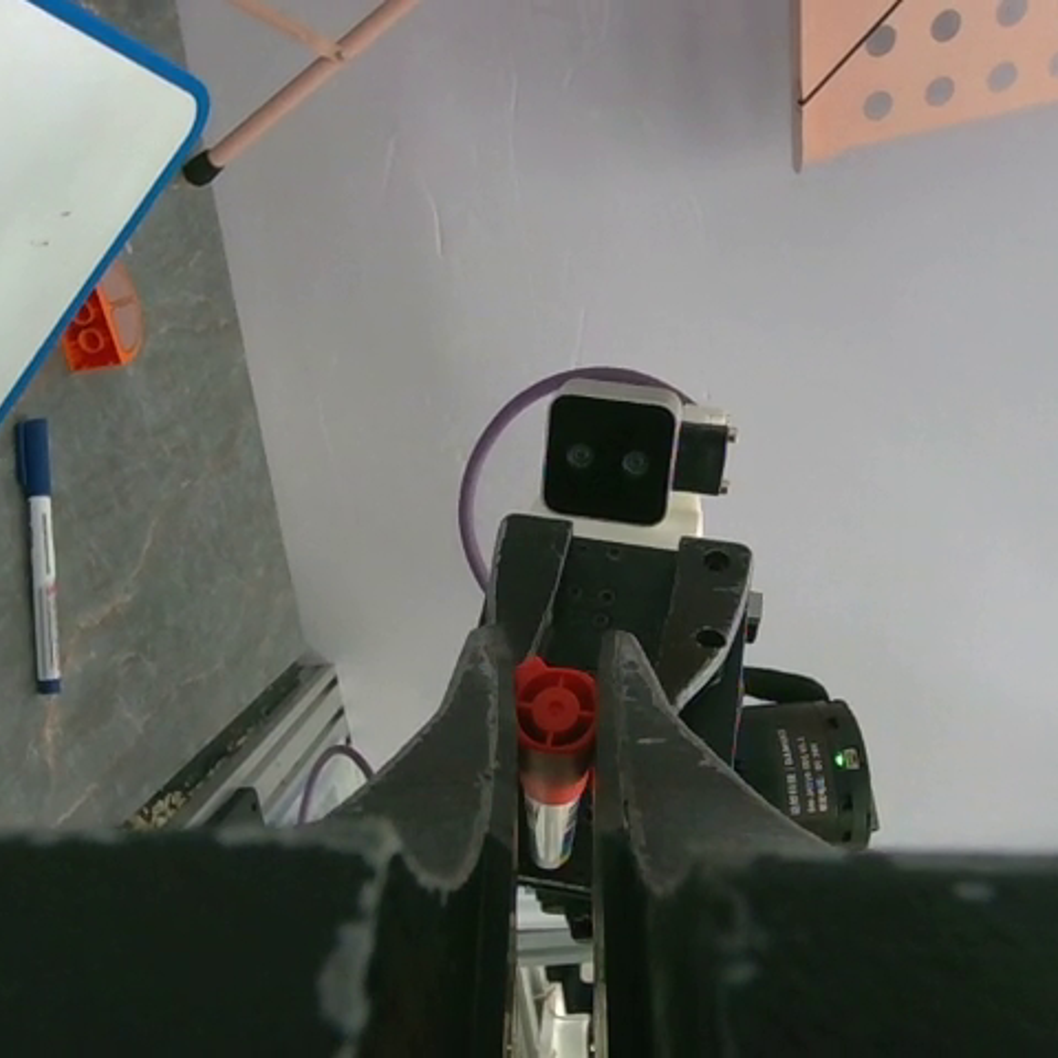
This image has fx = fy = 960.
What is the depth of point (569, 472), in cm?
31.2
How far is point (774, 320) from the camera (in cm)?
76.6
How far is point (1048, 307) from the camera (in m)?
0.755
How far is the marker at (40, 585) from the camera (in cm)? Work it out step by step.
Physical size ≈ 13.8 cm
Opposite edges: (30, 419), (47, 692)
Size in pixels = √((47 − 30)² + (692 − 419)²) = 274 px
Distance = focal length × physical size / size in pixels = 960 × 13.8 / 274 = 48.4 cm
